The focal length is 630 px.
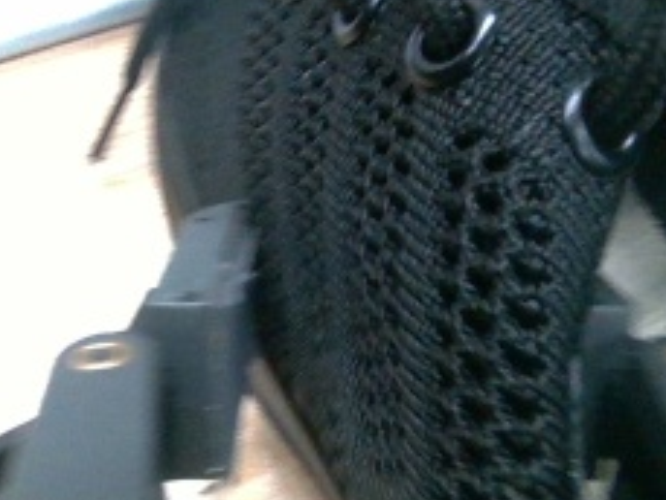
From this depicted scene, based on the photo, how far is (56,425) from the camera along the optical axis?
0.063m

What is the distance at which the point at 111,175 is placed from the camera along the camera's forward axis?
15.7 cm

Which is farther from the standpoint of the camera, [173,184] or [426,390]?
[173,184]

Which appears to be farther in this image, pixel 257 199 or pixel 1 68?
pixel 1 68

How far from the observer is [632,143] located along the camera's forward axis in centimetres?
6.6

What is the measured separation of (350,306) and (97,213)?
93 mm

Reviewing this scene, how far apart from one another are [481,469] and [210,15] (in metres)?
0.085

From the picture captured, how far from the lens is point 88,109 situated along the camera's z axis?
0.543ft

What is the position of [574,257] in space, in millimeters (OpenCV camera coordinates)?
(26, 1, 67)

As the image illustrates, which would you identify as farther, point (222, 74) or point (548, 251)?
point (222, 74)

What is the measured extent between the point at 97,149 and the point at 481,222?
0.397 ft

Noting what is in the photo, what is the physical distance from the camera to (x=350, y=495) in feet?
0.279

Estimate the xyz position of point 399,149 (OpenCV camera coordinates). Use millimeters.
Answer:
(8, -12, 74)

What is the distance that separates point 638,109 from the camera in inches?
2.55

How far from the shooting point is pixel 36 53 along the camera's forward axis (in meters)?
0.173

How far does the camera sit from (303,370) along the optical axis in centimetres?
9.0

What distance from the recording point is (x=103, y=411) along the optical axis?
2.56 inches

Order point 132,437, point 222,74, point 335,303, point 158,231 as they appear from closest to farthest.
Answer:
point 132,437
point 335,303
point 222,74
point 158,231

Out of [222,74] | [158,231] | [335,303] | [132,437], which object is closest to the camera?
[132,437]

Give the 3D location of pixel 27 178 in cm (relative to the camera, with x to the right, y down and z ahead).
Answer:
(-7.5, -1.8, 15.4)

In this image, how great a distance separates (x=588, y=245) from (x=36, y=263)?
122 millimetres

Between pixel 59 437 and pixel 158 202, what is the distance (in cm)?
9.9

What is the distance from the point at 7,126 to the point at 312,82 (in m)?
0.111
